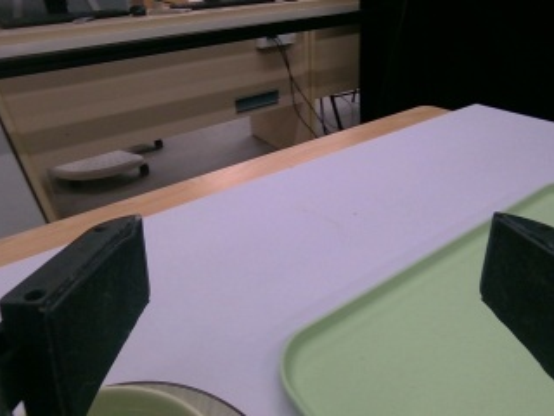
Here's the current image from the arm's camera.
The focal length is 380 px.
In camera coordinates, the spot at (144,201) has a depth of 0.46 m.
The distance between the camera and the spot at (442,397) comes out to 0.21 m.
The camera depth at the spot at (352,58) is 1.73 m.
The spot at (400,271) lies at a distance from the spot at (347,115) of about 1.90 m.
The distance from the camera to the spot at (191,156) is 2.01 m.
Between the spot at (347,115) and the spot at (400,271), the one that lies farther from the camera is the spot at (347,115).
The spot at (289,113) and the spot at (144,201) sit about 1.40 m from each other.
